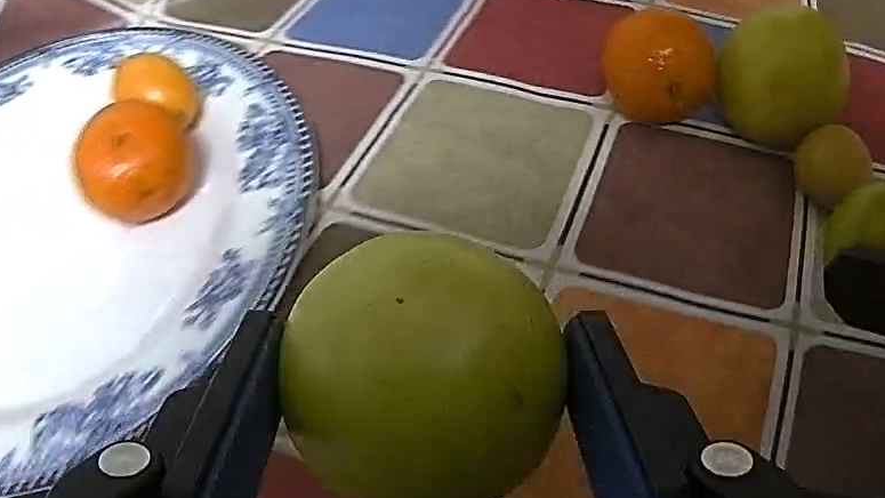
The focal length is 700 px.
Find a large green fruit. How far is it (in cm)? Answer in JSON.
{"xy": [424, 378], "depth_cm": 9.9}
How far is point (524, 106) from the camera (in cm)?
25.7
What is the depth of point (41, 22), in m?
0.303
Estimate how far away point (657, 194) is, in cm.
22.0
